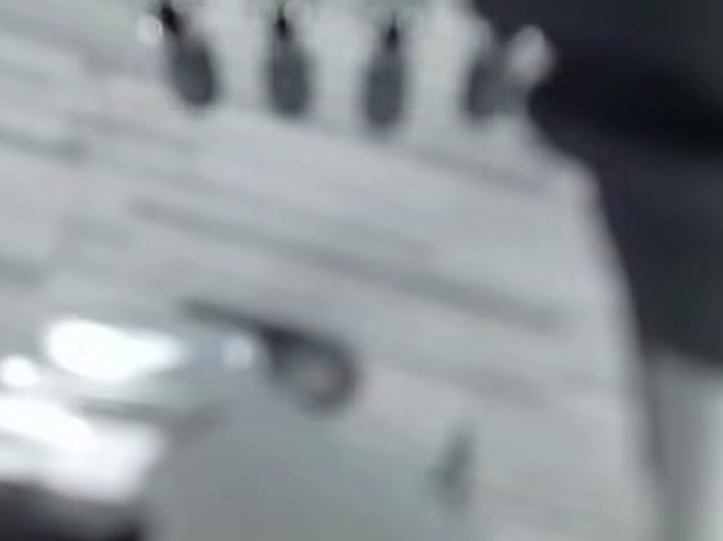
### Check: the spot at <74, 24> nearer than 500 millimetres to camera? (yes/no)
No

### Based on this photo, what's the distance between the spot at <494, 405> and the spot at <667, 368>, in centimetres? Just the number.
49.3

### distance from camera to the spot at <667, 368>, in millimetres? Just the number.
146

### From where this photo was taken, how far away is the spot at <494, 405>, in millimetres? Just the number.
624

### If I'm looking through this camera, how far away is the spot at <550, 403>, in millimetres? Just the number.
623

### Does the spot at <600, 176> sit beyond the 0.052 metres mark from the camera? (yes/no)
Yes

